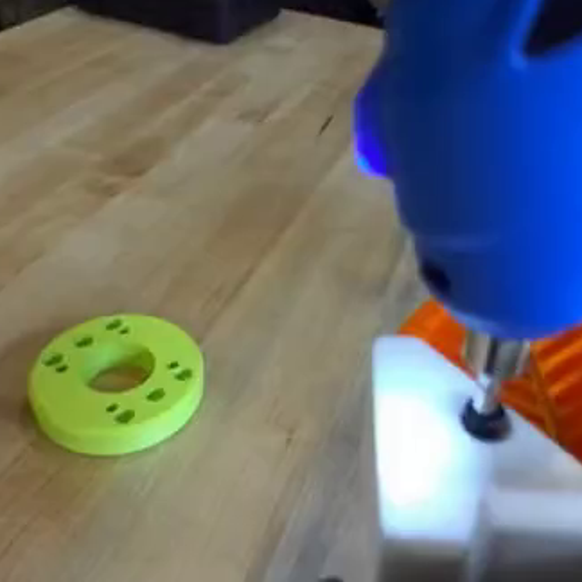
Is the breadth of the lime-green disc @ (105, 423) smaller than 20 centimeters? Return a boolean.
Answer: true
